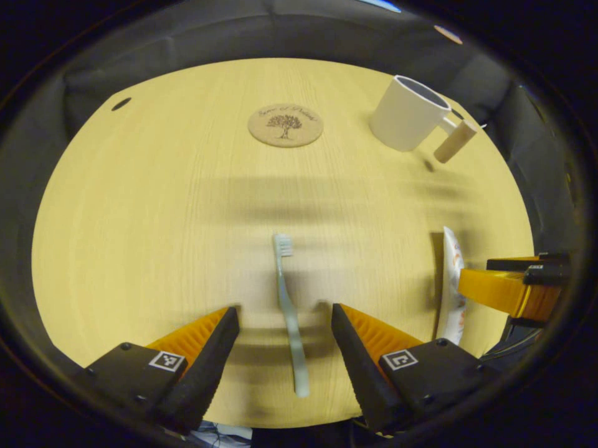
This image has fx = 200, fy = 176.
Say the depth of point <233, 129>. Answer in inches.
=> Maybe 8.3 inches.
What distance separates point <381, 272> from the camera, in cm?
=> Close to 17.0 centimetres.
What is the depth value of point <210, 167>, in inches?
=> It's roughly 7.4 inches from the lens.
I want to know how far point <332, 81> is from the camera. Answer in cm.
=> Depth: 29.2 centimetres.
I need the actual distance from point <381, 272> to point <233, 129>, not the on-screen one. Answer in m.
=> I get 0.246 metres.
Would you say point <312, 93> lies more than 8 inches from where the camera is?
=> yep
